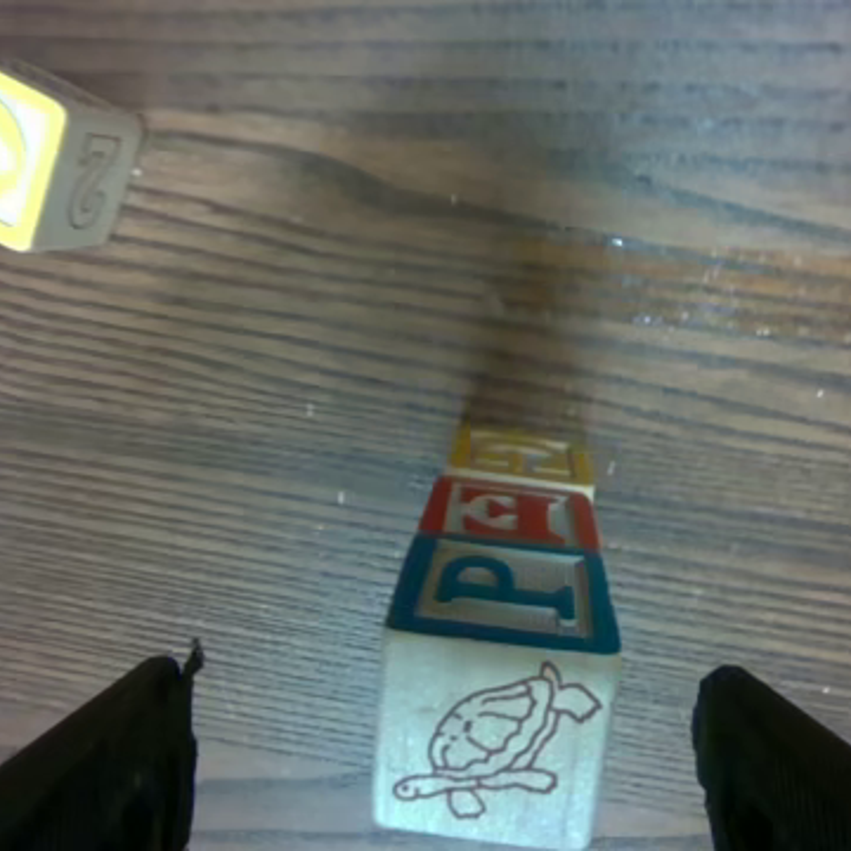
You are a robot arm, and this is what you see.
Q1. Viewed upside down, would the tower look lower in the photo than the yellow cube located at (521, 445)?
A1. no

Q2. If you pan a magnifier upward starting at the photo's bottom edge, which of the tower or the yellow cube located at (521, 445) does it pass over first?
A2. the tower

